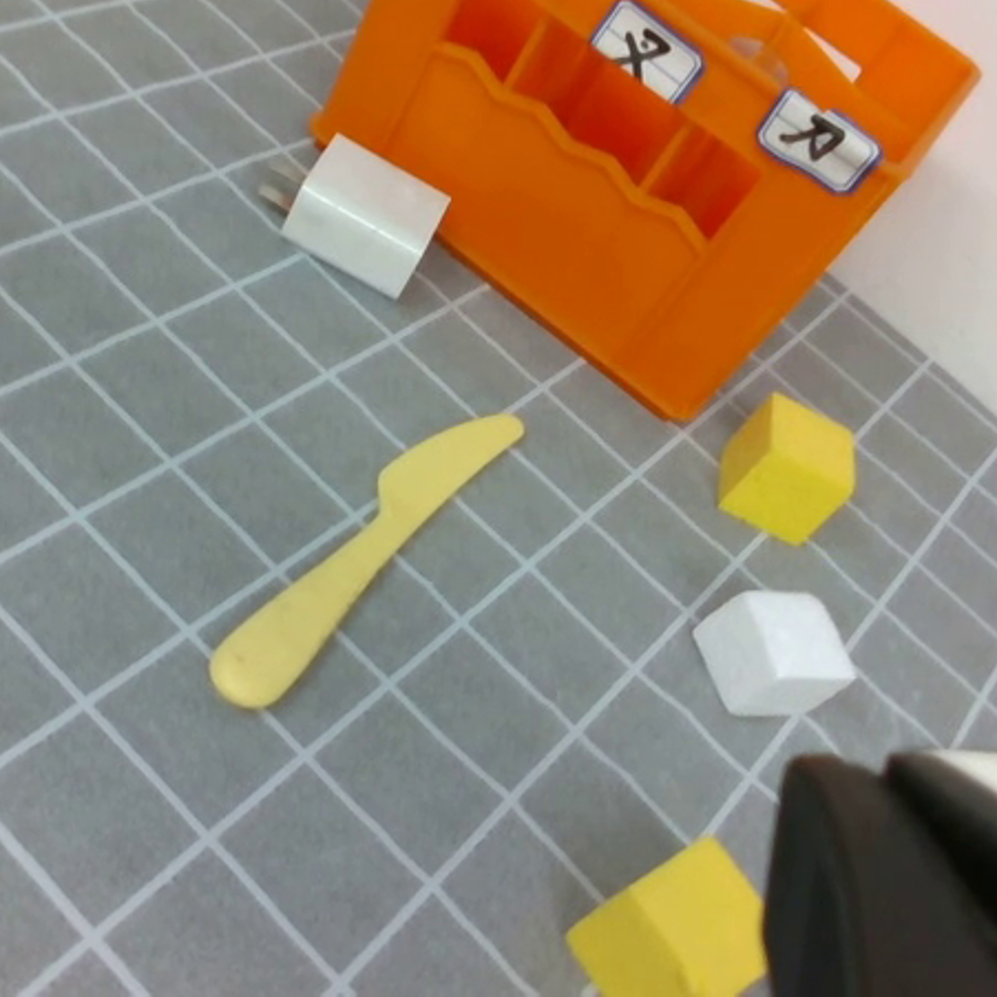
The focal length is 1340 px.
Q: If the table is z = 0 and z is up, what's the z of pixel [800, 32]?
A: It's 10.1cm up.
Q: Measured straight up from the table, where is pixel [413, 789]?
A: It's 0.0cm up.
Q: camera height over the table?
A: It's 29.7cm up.
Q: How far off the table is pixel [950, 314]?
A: Its height is 2.1cm.
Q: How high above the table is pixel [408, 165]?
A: Its height is 2.2cm.
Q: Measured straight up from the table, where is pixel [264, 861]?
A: It's 0.0cm up.
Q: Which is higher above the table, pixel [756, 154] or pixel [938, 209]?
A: It's pixel [756, 154].
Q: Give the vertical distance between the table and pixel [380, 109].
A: It's 3.4cm up.
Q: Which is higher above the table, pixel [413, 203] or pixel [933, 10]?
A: Pixel [933, 10] is higher.
